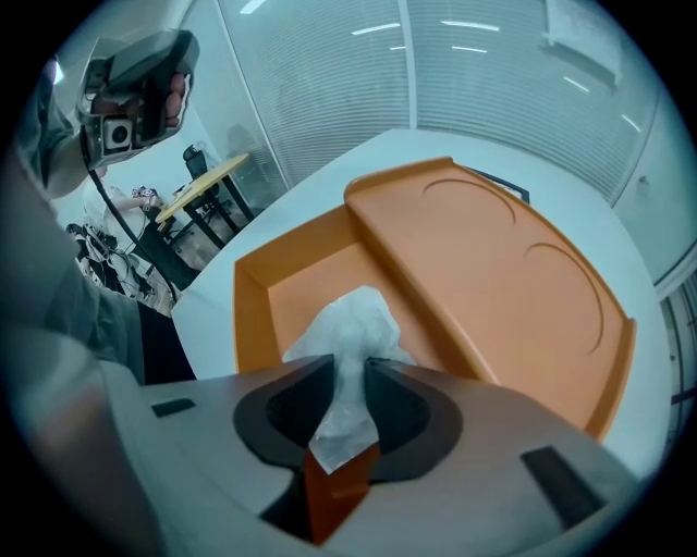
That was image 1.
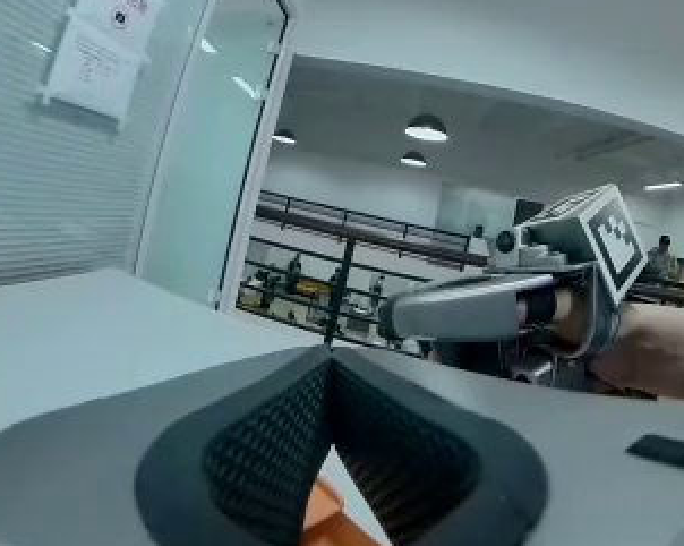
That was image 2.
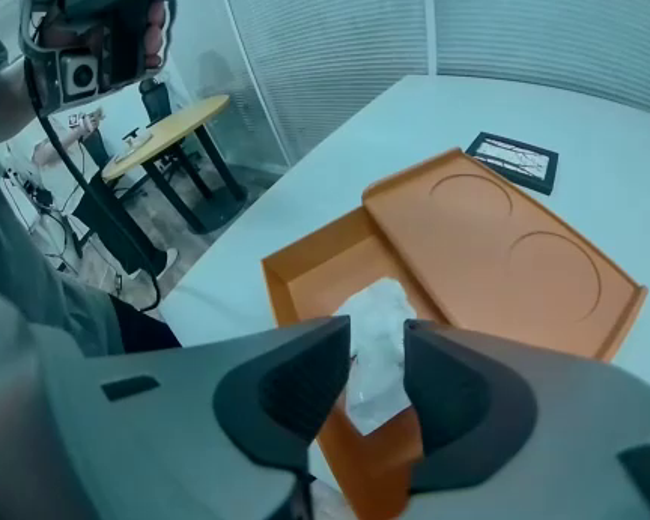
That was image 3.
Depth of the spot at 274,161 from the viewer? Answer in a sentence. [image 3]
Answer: From the lens, the spot at 274,161 is about 1776 millimeters away.
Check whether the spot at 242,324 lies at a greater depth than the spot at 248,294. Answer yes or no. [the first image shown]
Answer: No.
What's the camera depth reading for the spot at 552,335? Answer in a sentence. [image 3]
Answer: The camera's distance to the spot at 552,335 comes out to 108 millimeters.
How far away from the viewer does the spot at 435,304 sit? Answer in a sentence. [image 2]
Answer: The spot at 435,304 has a depth from the camera of 196 millimeters.
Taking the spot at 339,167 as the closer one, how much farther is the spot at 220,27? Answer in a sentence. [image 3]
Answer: The distance from the camera to the spot at 220,27 exceeds that to the spot at 339,167 by 521 millimeters.
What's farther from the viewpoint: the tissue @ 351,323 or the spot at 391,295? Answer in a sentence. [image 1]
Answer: Looking at the tissue @ 351,323 and the spot at 391,295, the one further back is the spot at 391,295.
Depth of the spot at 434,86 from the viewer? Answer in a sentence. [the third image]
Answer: The spot at 434,86 appears at a camera distance of 523 millimeters.
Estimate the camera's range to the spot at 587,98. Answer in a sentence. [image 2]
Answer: The z-distance from the camera to the spot at 587,98 is 1844 millimeters.
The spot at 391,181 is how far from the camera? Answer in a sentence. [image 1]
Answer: The z-distance from the camera to the spot at 391,181 is 153 millimeters.
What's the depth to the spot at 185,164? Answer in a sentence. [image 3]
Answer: From the lens, the spot at 185,164 is about 1790 millimeters away.
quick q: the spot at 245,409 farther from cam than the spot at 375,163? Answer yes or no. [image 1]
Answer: No.
